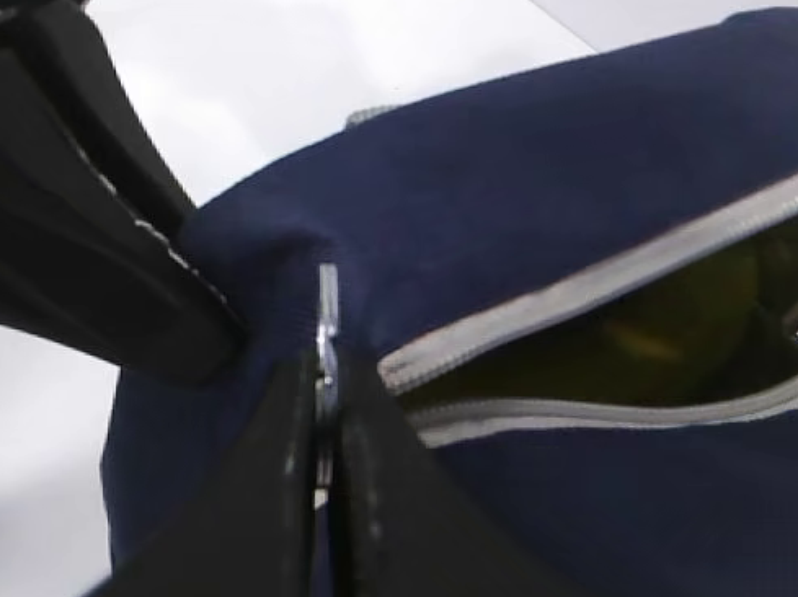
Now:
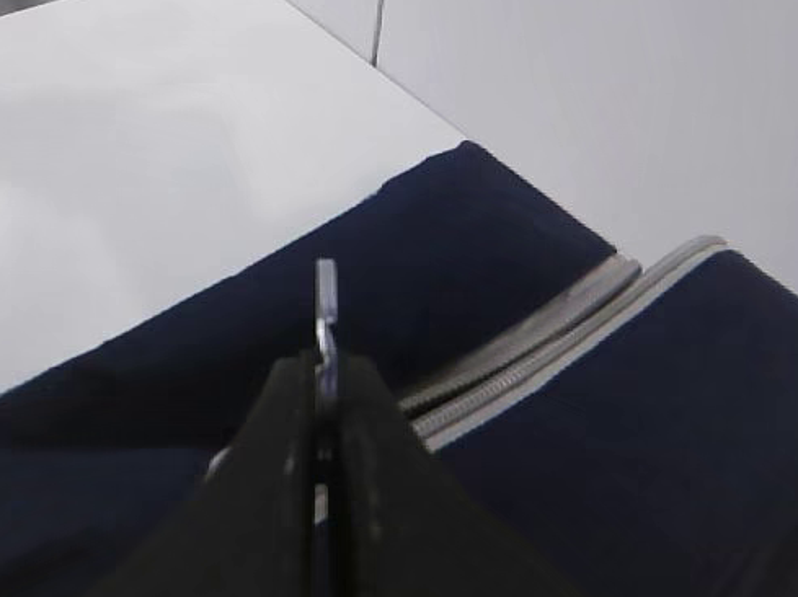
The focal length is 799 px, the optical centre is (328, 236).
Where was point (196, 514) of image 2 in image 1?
on the gripper
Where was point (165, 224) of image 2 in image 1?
[297, 118]
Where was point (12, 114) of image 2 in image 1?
[149, 8]
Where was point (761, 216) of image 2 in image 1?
out of view
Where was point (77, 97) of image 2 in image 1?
out of view
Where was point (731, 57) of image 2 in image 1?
out of view
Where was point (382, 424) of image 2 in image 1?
on the gripper
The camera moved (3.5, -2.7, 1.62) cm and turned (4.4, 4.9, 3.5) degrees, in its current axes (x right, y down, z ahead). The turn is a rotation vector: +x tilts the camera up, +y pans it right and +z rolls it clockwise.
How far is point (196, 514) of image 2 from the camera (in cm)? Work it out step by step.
Same point in image 1: it moves with the camera, so can't triangulate
Depth by eye ≈ 7.7 cm
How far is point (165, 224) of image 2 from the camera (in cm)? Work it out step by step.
Same point in image 1: (297, 118)
Lens distortion: small
Without the rotation = (297, 118) rotated by (-4.4, -4.9, -3.5) degrees = (223, 184)
Disparity in x = 223 - 165 = 58 px
Pixels from centre = 223 - 328 = -105 px
Depth = (focal length * move right - pixels from centre * move ahead) / disparity = (799 * 3.5 - (-105) * 1.62) / 58 = (2796.5 - (-170.1)) / 58 = 2966.6 / 58 = 51.1 cm
